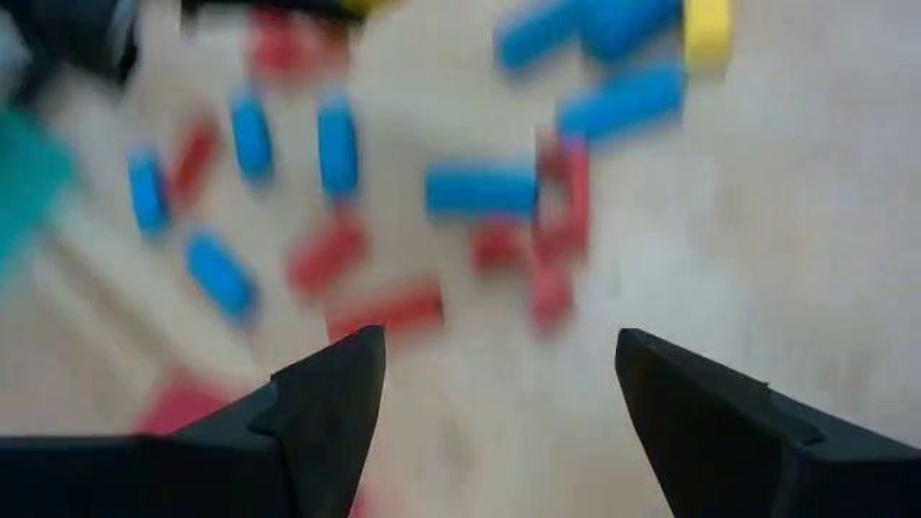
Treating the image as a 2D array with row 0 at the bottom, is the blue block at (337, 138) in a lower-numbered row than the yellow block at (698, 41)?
Yes

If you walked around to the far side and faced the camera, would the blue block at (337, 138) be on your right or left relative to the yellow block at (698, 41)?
Right

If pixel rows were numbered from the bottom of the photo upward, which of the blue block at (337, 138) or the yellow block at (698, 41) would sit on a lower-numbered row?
The blue block

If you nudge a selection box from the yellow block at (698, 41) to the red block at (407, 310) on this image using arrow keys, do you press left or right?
Left

